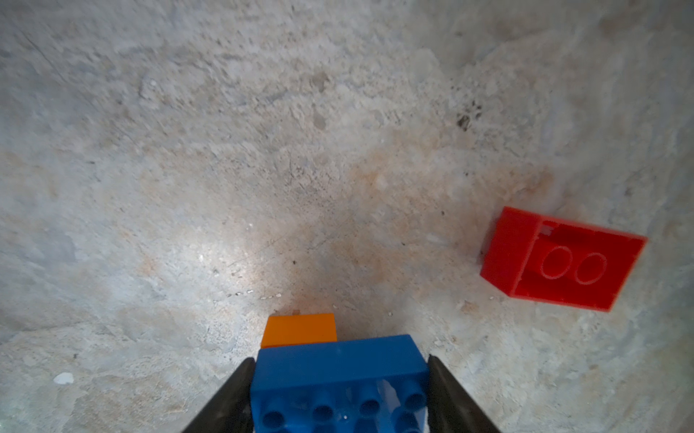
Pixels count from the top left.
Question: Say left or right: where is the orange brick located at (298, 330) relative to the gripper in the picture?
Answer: left

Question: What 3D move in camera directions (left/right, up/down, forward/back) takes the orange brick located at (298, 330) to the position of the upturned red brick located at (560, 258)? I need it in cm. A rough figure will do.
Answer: right: 9 cm, then up: 3 cm, then back: 1 cm

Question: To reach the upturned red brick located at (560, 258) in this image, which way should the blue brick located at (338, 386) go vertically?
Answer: up

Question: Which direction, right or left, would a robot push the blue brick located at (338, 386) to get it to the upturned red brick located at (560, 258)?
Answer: right

